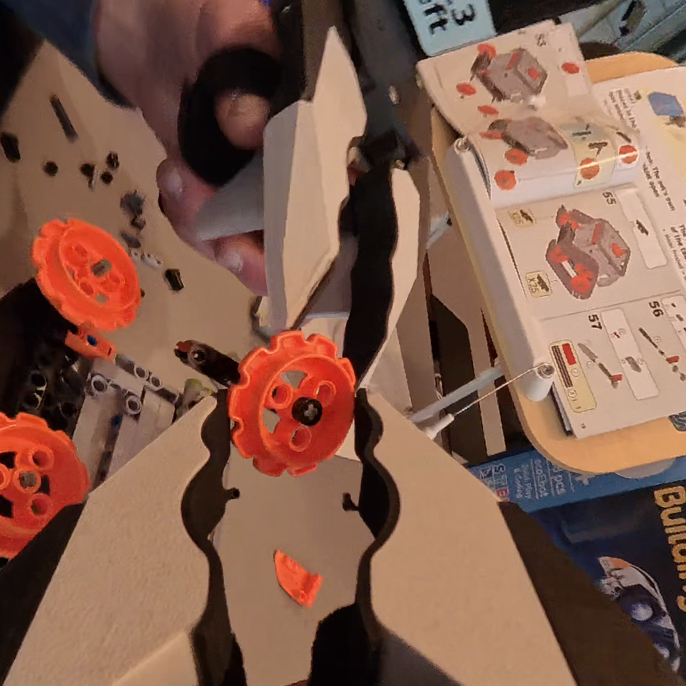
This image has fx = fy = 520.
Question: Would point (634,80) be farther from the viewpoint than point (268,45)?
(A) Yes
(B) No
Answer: A

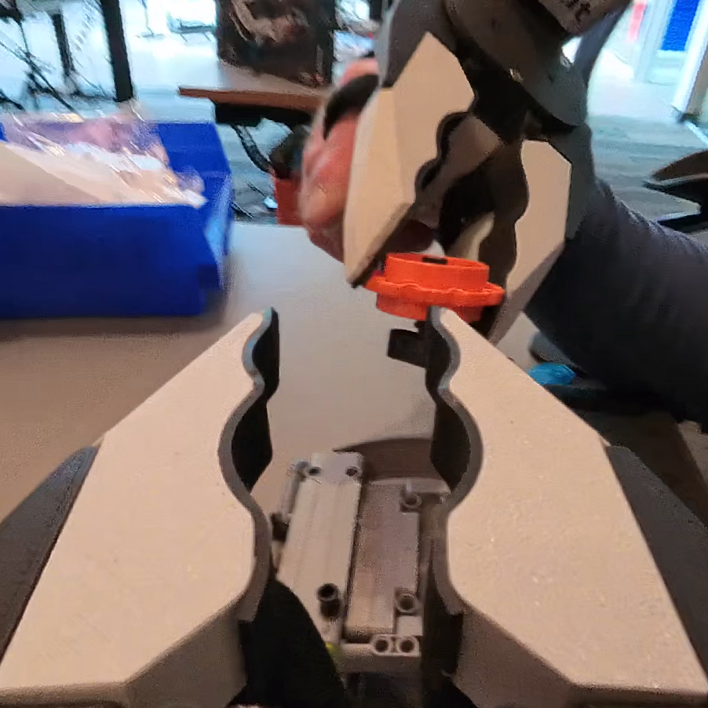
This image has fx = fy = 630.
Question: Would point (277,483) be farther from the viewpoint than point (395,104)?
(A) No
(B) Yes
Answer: B

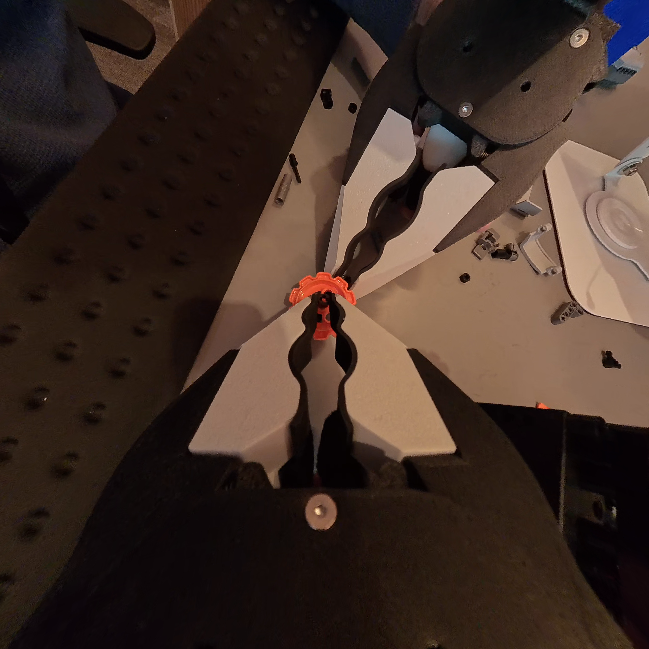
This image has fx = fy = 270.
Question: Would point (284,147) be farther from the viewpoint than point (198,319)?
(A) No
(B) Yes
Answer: B

